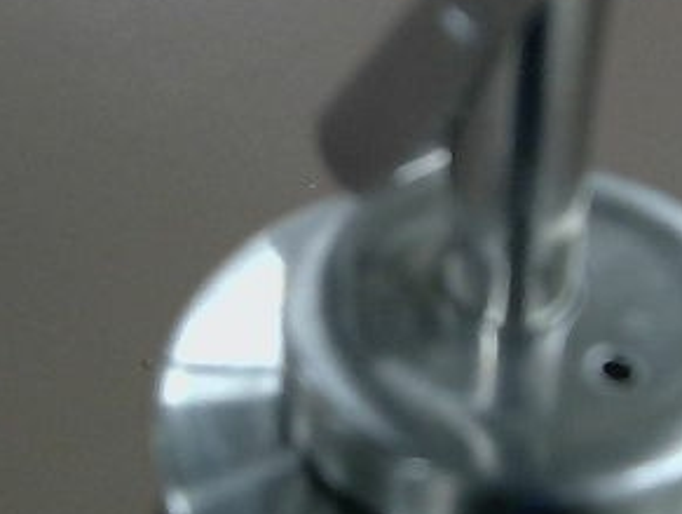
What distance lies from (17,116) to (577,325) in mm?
292

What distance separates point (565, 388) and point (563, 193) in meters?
0.022

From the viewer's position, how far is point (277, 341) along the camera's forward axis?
14.2 centimetres

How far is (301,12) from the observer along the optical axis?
408mm

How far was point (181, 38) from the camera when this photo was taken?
40.2 centimetres

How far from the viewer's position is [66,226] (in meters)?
0.344

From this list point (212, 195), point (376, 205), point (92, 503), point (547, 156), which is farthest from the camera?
point (212, 195)

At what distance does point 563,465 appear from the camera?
0.117m

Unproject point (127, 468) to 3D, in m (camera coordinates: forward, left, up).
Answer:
(0.289, 0.055, -0.054)

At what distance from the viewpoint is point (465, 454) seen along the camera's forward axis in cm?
11.8

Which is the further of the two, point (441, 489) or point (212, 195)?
point (212, 195)

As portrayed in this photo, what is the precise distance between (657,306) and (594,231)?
0.014 metres

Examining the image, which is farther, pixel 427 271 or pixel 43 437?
pixel 43 437

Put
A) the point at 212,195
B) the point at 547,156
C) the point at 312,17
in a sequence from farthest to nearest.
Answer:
the point at 312,17
the point at 212,195
the point at 547,156

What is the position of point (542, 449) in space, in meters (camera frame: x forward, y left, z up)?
(0.118, -0.022, -0.020)

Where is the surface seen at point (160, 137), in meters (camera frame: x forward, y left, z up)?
(0.368, 0.062, 0.041)

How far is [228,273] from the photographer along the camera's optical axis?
159mm

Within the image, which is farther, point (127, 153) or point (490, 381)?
point (127, 153)

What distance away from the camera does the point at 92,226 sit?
344mm

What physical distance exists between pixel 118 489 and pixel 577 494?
0.191 meters

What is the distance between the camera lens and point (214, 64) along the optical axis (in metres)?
0.391
